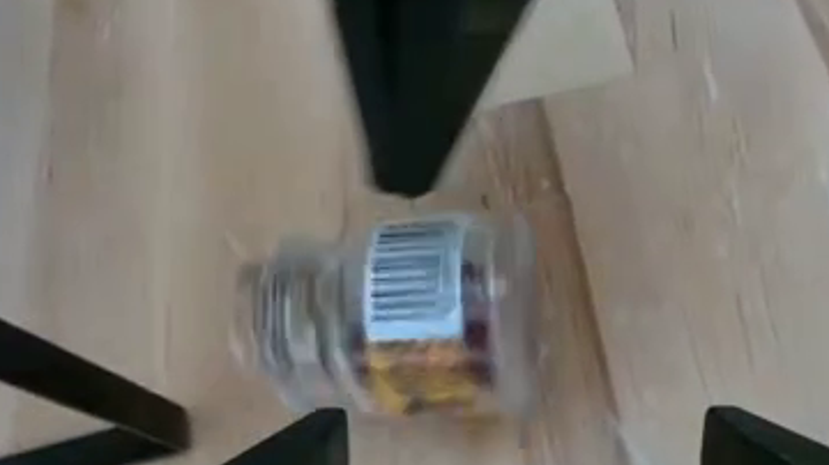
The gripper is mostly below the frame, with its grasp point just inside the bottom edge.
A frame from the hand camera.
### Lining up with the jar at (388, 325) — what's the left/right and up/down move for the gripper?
left: 2.5 cm / up: 0.7 cm

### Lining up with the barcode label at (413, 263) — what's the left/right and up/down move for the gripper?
left: 2.0 cm / up: 1.7 cm

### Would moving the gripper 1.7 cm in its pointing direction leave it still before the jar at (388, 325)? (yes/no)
yes

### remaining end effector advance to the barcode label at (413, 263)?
~3.7 cm

